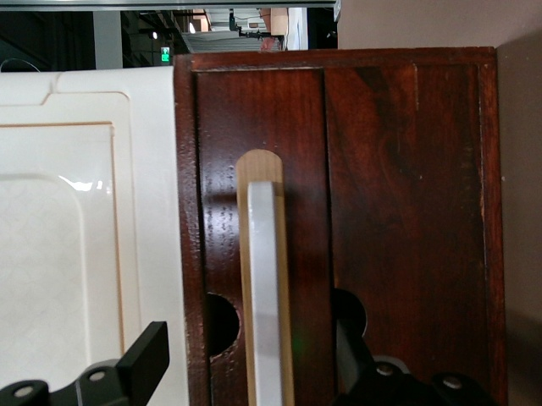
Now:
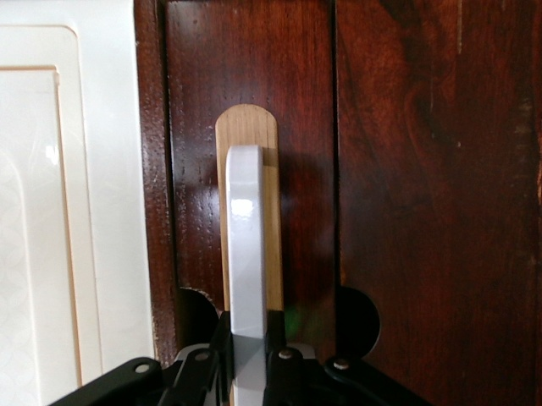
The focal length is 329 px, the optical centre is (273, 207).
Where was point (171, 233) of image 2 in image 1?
[200, 250]
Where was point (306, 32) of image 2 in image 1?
[303, 95]
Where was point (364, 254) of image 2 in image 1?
[352, 262]
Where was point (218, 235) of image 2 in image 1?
[237, 250]
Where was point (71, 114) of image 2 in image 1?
[122, 158]
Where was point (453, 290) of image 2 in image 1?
[422, 289]
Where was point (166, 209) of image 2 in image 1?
[196, 230]
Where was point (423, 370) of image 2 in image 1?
[402, 354]
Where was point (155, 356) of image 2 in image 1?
[186, 350]
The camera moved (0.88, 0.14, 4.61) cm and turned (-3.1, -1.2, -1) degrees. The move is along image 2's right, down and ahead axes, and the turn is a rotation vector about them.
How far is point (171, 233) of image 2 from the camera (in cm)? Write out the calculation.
Match in image 1: (200, 250)
Lens distortion: small
With the camera's turn undone = (200, 250) rotated by (3.1, 1.2, 1) degrees = (207, 231)
Disparity in x = 207 − 171 = 36 px
Pixels from centre = 207 − 273 = -66 px
Depth = (focal length × move right − pixels from centre × move ahead) ÷ disparity = (329 × 0.88 − (-66) × 4.61) ÷ 36 = (289.52 − (-304.26)) ÷ 36 = 593.78 ÷ 36 = 16.5 cm
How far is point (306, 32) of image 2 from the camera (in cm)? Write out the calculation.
Match in image 1: (303, 95)
Lens distortion: small
With the camera's turn undone = (303, 95) rotated by (3.1, 1.2, 1) degrees = (313, 75)
Disparity in y = 75 − 32 = 43 px
Pixels from centre = 75 − 207 = -132 px
Depth = (focal length × move down − pixels from centre × move ahead) ÷ disparity = (329 × 0.14 − (-132) × 4.61) ÷ 43 = (46.06 − (-608.52)) ÷ 43 = 654.58 ÷ 43 = 15.2 cm
